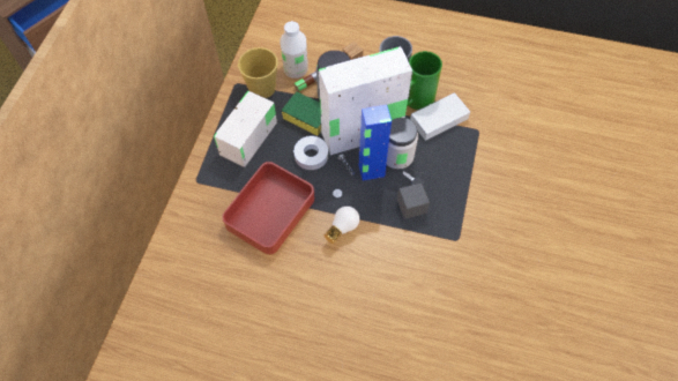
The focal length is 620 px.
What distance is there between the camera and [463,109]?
1.33 metres

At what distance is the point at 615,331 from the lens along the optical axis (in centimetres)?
112.2

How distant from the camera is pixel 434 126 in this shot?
4.284 feet

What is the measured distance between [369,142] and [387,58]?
0.522 feet

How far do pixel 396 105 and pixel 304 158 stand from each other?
215mm

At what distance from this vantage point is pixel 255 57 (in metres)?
1.35

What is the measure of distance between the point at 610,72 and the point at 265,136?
2.519ft

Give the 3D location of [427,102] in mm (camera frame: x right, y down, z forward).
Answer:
(188, -187, 1339)

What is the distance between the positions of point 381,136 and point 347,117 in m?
0.10

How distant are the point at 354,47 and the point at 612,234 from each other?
2.172ft

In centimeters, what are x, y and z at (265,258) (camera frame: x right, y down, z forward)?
(-14.4, 13.1, 119.2)

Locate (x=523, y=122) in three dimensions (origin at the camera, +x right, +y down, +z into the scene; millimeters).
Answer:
(389, -142, 1341)

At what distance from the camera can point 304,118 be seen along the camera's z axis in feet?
4.31

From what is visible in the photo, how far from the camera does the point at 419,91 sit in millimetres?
1305

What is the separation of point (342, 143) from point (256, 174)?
0.19 meters

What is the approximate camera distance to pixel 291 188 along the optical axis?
4.142 ft

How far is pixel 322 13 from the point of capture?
1499mm

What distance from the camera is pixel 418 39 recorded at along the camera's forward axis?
145.5 centimetres
